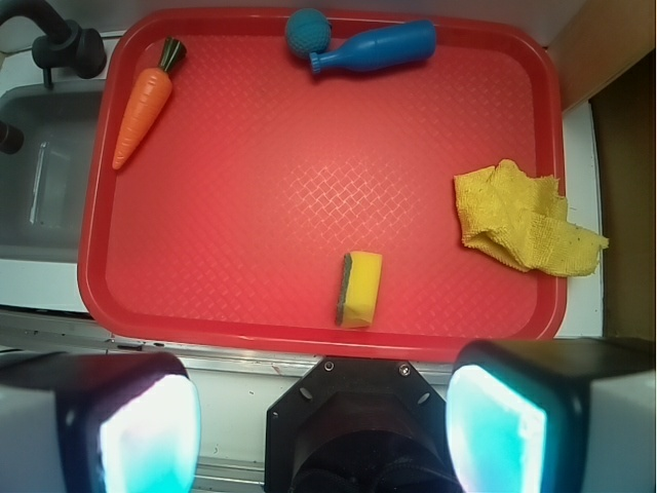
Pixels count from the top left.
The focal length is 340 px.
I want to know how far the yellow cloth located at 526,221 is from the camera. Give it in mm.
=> 286 millimeters
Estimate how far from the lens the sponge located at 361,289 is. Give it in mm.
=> 250 millimeters
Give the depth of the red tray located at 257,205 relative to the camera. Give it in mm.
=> 303 millimeters
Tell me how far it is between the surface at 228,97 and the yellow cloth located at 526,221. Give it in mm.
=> 292 millimeters
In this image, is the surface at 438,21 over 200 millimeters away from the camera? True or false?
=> True
